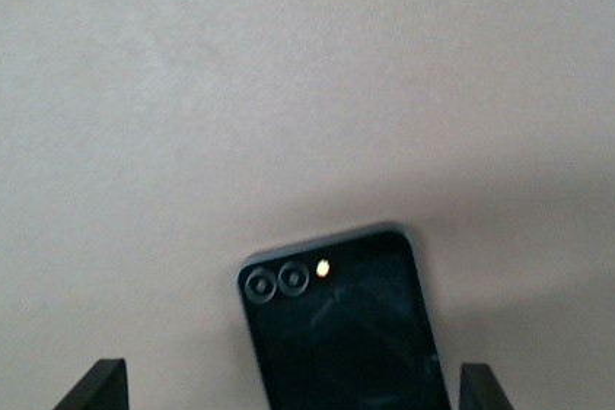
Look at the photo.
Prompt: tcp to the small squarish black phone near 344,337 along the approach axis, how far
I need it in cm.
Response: 7.0 centimeters.

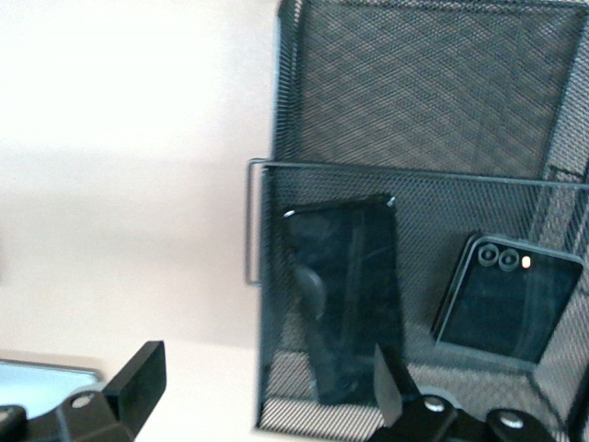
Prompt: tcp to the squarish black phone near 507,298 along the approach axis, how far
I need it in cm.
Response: 6.4 centimeters.

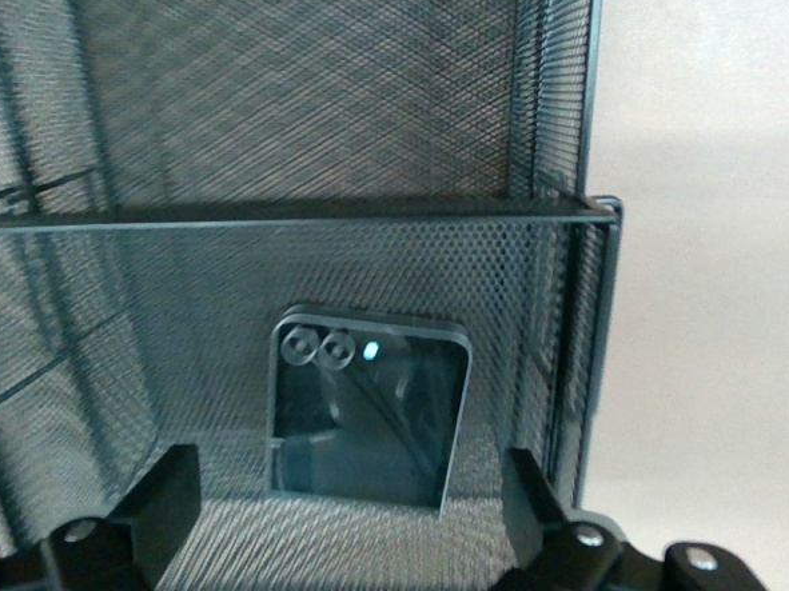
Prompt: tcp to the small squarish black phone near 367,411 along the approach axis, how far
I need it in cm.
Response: 3.0 centimeters.

